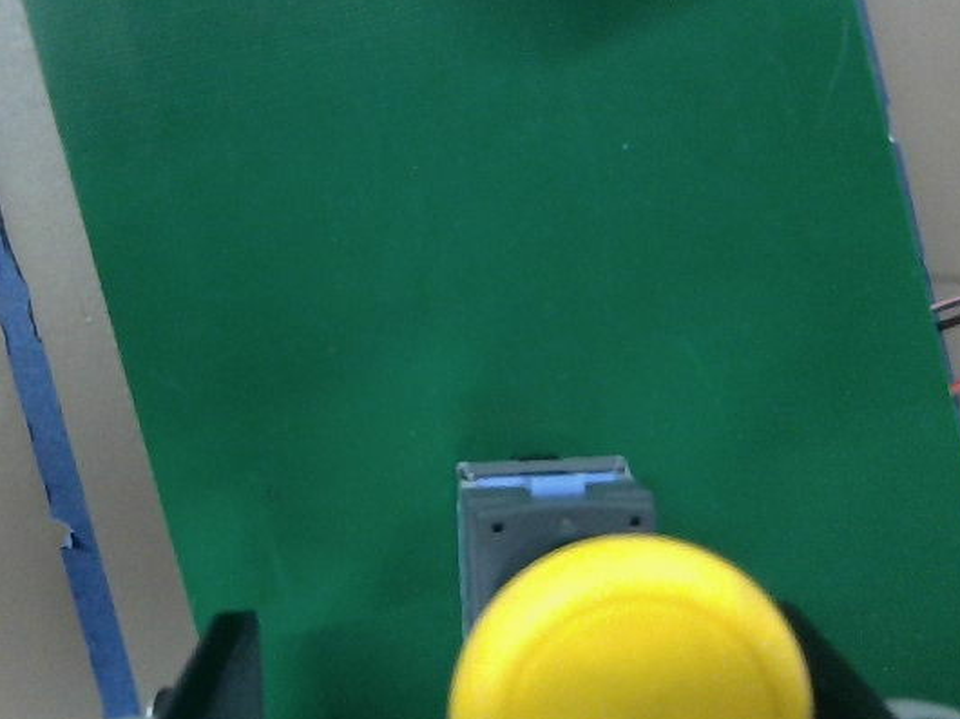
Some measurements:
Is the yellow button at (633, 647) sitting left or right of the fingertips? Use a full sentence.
To grasp the yellow button at (633, 647), the jaws have to slide right.

